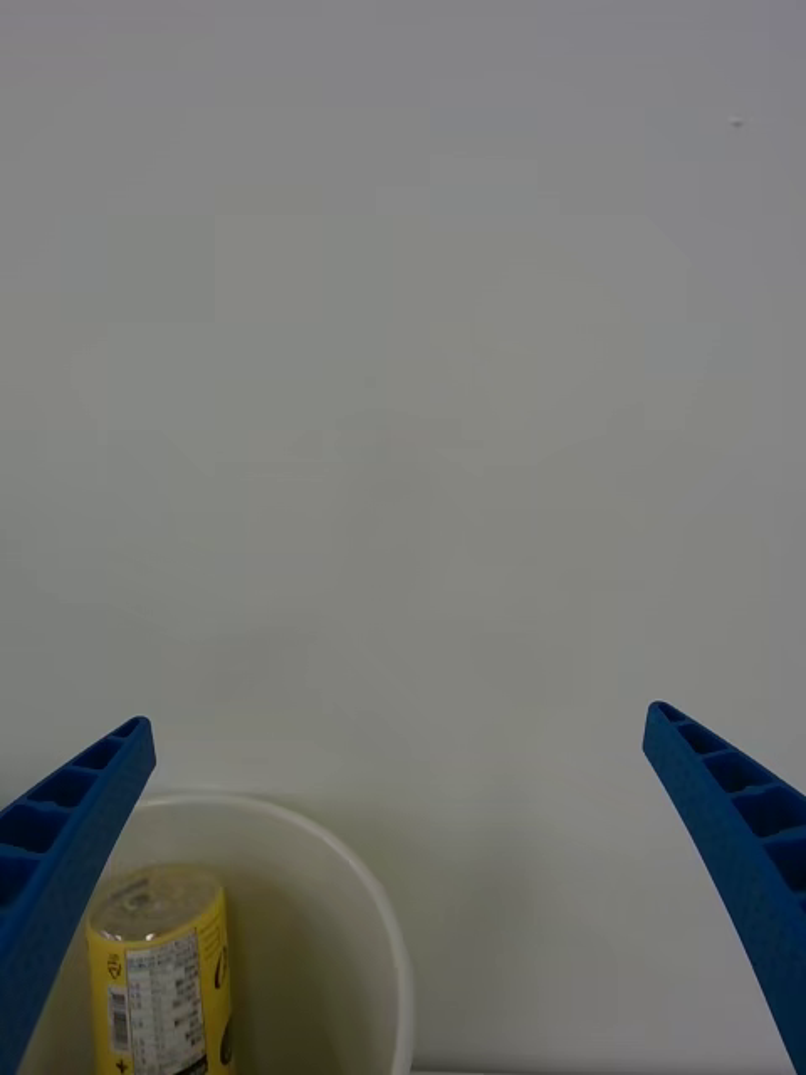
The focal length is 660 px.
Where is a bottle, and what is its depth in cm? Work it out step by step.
Pixel: (158, 983)
Opposite edges: (90, 974), (229, 967)
Size in the image = √((229 − 90)² + (974 − 967)²) = 139 px
True size ≈ 6.5 cm
Depth = focal length × true size / size in the image = 660 × 6.5 / 139 = 30.9 cm
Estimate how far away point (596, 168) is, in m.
0.253
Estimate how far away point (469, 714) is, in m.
0.329
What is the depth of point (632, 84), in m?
0.244
